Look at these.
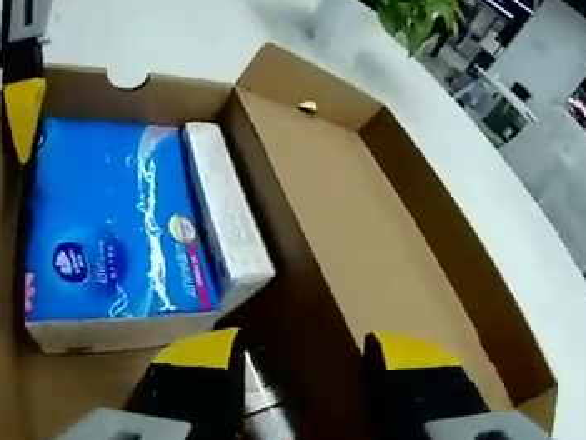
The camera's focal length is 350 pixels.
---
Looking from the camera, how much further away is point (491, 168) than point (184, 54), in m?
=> 0.360
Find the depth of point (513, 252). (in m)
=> 0.530
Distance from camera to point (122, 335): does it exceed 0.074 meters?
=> yes
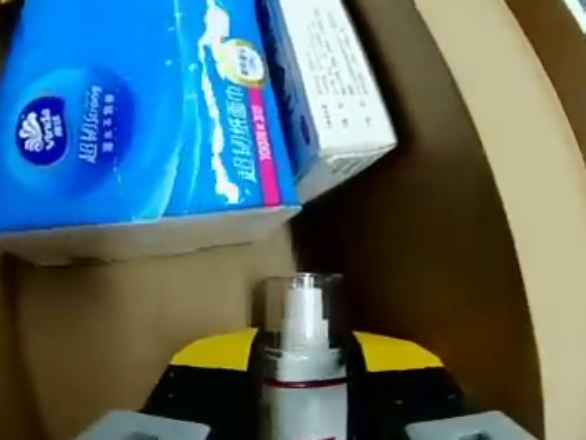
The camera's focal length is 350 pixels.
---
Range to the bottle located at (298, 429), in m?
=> 0.102
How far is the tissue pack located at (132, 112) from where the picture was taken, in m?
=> 0.084
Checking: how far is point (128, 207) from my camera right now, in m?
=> 0.080
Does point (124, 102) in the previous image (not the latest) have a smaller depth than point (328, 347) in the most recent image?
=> no
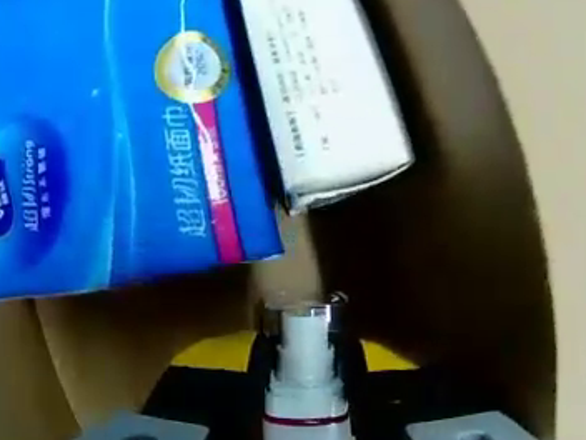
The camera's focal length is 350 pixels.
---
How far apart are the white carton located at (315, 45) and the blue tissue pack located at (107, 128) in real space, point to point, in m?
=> 0.050
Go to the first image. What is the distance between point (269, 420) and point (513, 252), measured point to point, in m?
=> 0.542
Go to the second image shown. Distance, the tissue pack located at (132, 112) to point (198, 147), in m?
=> 0.021
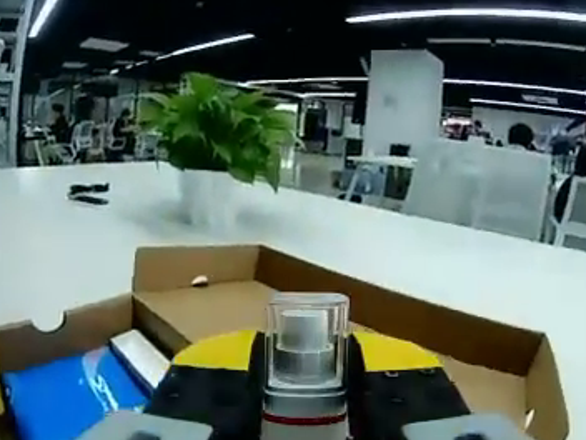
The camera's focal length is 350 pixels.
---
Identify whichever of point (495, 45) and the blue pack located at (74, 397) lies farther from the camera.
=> point (495, 45)
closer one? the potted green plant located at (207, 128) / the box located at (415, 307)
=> box
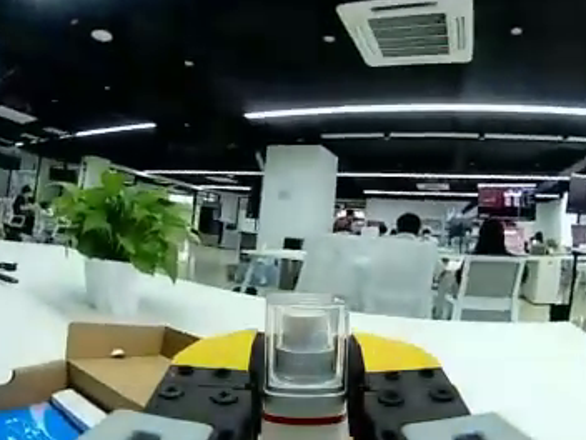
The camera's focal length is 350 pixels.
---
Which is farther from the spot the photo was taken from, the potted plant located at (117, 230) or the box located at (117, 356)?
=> potted plant
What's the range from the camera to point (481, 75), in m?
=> 2.832
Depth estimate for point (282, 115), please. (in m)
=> 4.391
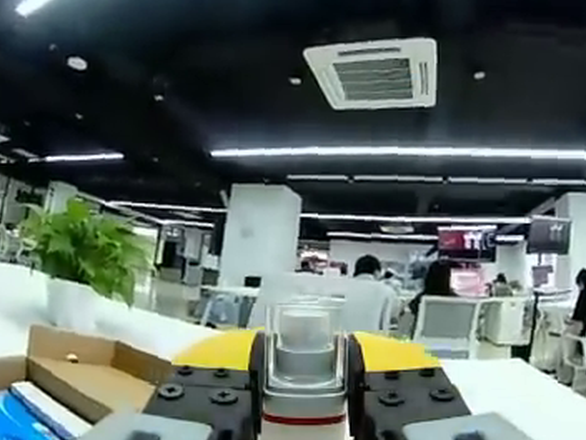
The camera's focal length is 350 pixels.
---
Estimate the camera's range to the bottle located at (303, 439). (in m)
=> 0.101
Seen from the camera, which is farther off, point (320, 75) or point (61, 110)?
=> point (61, 110)
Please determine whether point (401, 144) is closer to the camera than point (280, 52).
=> no
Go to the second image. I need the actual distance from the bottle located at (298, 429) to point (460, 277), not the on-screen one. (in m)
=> 0.070
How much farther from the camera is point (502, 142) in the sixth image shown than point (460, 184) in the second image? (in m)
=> 3.322
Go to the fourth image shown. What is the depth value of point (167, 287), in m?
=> 0.292
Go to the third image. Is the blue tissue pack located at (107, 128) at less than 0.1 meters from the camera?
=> yes
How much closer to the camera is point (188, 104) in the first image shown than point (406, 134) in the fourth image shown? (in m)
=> 4.937
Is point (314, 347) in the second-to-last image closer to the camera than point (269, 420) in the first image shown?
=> yes
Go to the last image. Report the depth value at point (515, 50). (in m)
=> 2.081
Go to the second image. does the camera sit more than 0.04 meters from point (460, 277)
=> yes
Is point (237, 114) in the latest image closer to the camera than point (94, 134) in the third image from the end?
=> yes
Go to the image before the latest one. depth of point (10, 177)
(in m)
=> 4.539
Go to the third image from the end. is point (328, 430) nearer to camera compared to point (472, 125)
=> yes
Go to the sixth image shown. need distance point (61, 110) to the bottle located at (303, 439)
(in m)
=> 4.943
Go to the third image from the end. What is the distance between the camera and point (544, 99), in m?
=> 4.079
